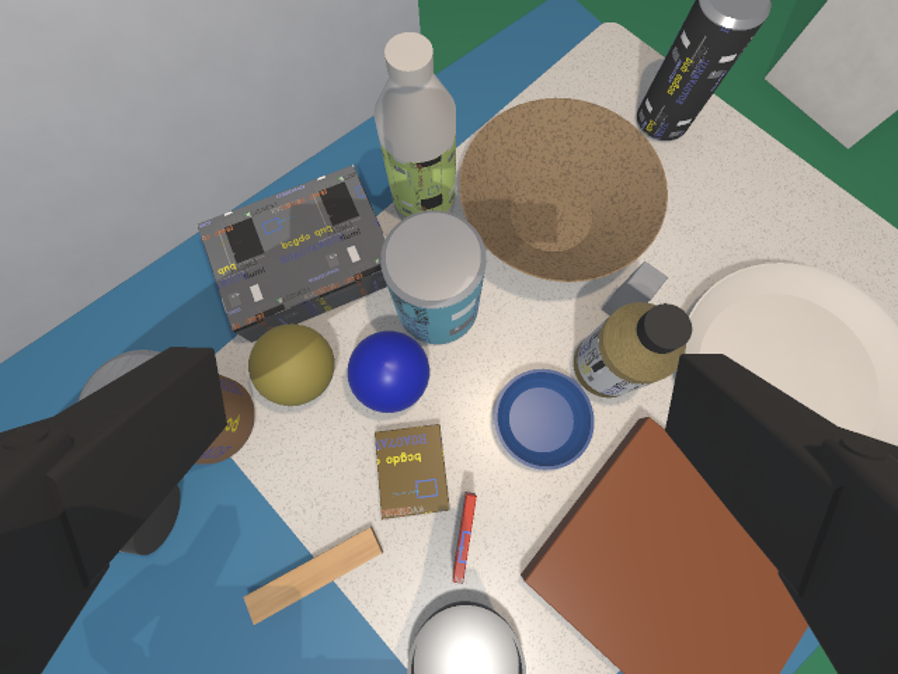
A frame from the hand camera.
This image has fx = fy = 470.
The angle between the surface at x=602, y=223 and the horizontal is 44 degrees.
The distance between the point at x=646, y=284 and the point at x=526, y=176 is 165 mm.
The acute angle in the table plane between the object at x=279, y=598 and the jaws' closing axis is 28 degrees.
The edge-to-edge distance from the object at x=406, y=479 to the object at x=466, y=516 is 10 mm.
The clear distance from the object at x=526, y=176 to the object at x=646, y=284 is 6 mm.
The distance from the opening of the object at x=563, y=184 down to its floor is 49 mm.
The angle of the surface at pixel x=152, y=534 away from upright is 0 degrees.
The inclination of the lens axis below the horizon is 75 degrees.
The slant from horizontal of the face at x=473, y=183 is 47 degrees.
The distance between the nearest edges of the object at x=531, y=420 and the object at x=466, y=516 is 42 mm.
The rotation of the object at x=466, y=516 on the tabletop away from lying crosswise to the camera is 80 degrees.
